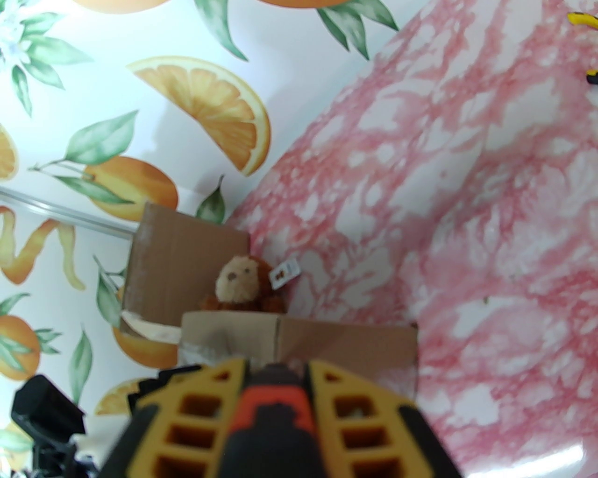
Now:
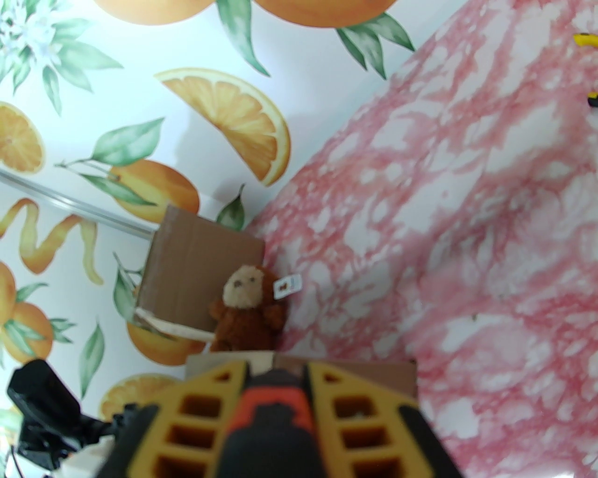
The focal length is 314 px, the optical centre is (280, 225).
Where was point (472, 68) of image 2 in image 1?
[462, 46]
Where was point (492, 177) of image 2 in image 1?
[493, 155]
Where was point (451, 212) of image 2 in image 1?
[451, 193]
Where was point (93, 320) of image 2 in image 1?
[78, 328]
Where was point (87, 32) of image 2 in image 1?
[56, 26]
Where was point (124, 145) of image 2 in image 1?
[97, 143]
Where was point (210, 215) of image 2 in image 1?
[190, 210]
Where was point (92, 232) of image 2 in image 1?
[70, 236]
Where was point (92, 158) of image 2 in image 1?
[66, 158]
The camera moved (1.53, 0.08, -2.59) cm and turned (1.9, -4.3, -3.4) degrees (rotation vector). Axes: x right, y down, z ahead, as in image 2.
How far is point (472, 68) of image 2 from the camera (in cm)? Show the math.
Match in image 1: (462, 46)
Lens distortion: too large to triangulate
Estimated depth ≈ 29.8 cm
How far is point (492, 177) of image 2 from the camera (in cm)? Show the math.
Match in image 1: (493, 155)
Lens distortion: too large to triangulate
Estimated depth ≈ 25.1 cm
